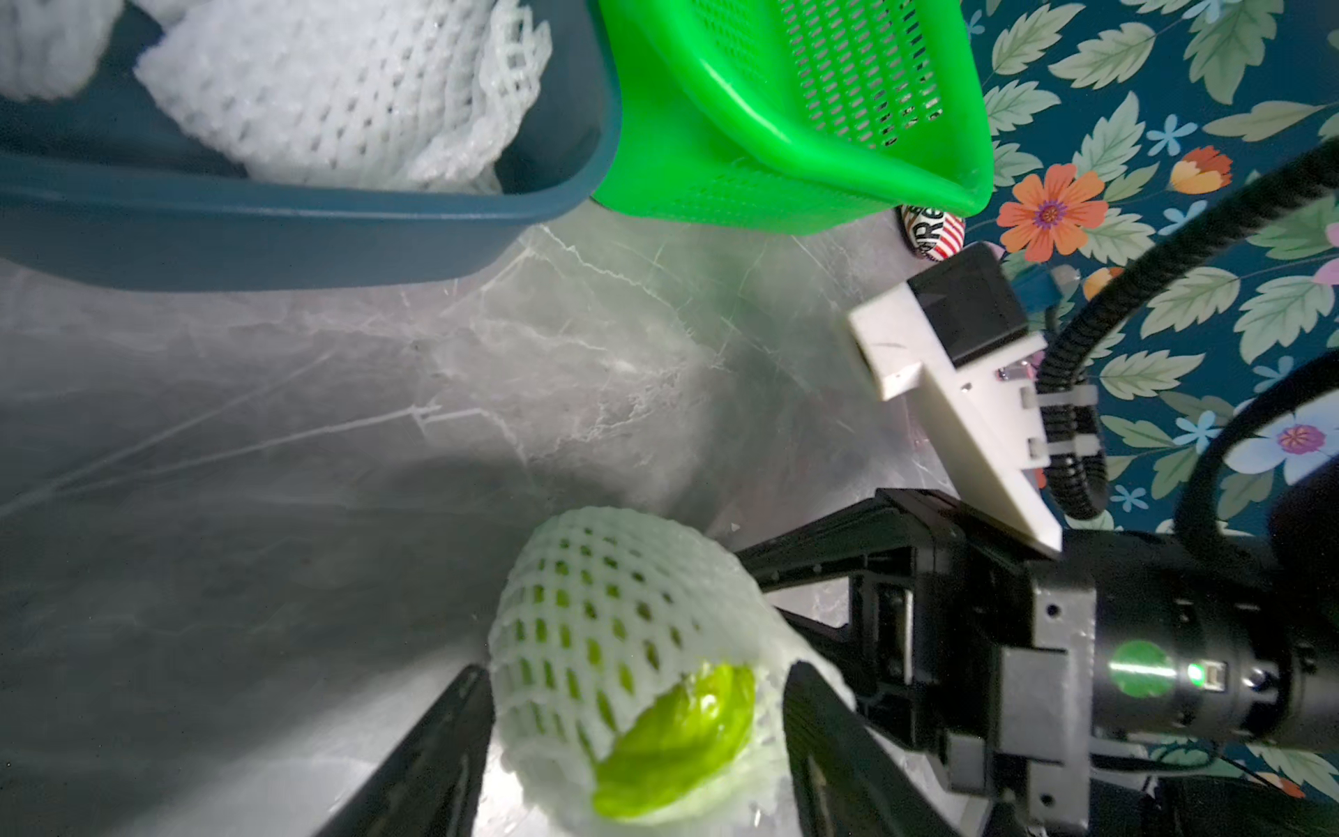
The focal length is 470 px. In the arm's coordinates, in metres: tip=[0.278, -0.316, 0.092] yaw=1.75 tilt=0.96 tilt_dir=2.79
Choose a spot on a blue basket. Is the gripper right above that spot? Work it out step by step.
Blue basket: pixel (127, 207)
Spot straight below the gripper: (647, 686)
Gap right in the picture: about -0.092 m
Gap up in the picture: about 0.071 m
Picture right, in the arm's axes = (cos(yaw), sin(yaw)) = (cos(1.75), sin(1.75)) = (-0.178, 0.984)
Picture up, in the arm's axes = (-sin(yaw), cos(yaw)) = (-0.984, -0.178)
Move = gap right * picture right + gap up * picture up = -0.092 * (-0.178, 0.984) + 0.071 * (-0.984, -0.178) = (-0.053, -0.103) m
Target = tip + move = (0.278, -0.316) + (-0.053, -0.103) = (0.225, -0.419) m
Length of the move = sqrt((-0.053)^2 + (-0.103)^2) = 0.116 m
Lined up (within 0.02 m)? 0.116 >= 0.02, so no
